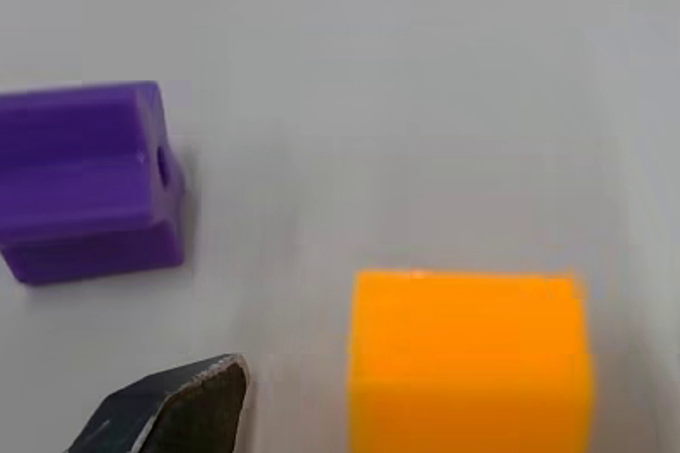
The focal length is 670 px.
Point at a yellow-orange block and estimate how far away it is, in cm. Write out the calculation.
Pixel: (472, 387)
Edges: (348, 382), (593, 388)
Size in pixels = √((593 − 348)² + (388 − 382)²) = 245 px
Actual size ≈ 3.1 cm
Depth = focal length × actual size / size in pixels = 670 × 3.1 / 245 = 8.5 cm
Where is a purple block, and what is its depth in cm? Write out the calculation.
Pixel: (74, 185)
Edges: (54, 89), (75, 277)
Size in pixels = √((75 − 54)² + (277 − 89)²) = 189 px
Actual size ≈ 3.1 cm
Depth = focal length × actual size / size in pixels = 670 × 3.1 / 189 = 11.0 cm
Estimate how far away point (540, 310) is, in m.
0.089
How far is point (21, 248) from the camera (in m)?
0.106
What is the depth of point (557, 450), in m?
0.086
